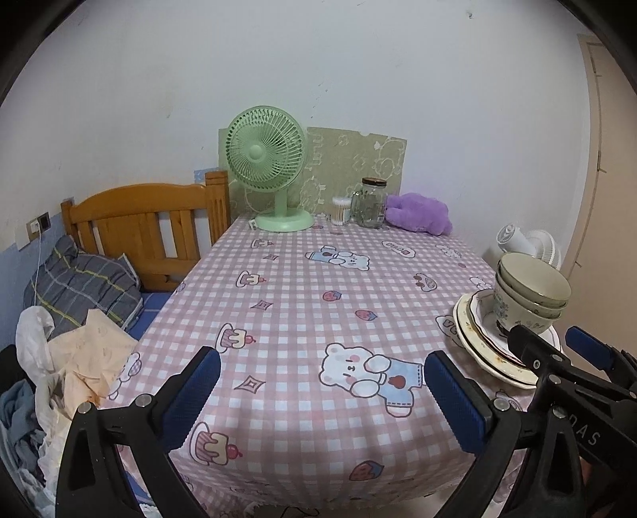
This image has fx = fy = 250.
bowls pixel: (529, 291)
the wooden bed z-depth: 76.5cm
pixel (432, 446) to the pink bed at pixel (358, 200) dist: not found
